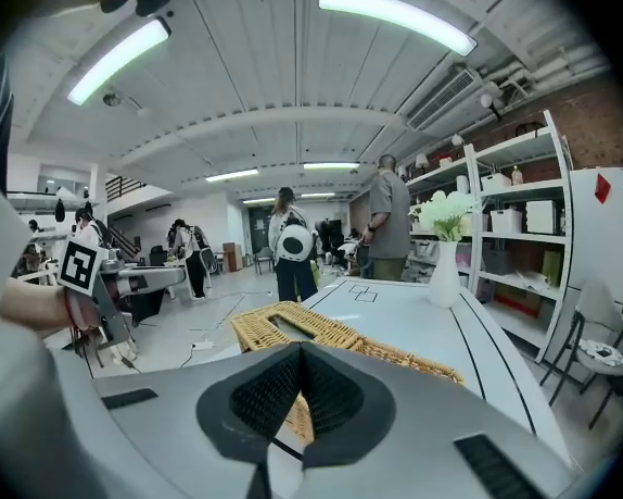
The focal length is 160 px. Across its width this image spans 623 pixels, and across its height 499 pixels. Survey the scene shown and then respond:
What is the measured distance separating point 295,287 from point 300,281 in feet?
0.512

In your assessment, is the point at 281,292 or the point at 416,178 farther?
the point at 416,178

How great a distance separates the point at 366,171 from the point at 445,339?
5.384m

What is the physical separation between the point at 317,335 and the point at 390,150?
14.611 ft

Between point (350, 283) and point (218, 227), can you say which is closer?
point (350, 283)

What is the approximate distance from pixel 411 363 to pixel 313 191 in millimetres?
6068

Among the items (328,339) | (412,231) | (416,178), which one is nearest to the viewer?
(328,339)

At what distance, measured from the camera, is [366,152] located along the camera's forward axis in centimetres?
345.3

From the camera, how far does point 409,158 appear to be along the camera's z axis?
11.409 feet

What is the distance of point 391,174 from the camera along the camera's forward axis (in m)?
1.361

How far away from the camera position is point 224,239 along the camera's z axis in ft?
16.375

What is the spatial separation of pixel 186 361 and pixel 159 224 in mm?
5511

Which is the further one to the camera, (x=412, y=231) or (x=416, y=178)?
(x=412, y=231)

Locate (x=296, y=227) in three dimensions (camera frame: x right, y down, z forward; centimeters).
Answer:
(-12.3, -18.5, 138.1)

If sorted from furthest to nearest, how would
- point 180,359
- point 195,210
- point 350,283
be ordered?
point 195,210 > point 180,359 > point 350,283

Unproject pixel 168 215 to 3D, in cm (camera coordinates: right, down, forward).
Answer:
(-479.8, -123.9, 440.4)

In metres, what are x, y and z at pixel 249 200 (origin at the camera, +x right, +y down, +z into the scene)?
(-2.174, -1.749, 5.448)

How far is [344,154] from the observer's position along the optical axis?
3.768 metres

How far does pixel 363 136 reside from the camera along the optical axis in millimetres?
2932

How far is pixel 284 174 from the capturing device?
4747 millimetres

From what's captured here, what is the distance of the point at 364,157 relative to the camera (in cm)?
379.0

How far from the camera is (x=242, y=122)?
2.007 metres

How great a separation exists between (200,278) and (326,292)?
10.616 ft
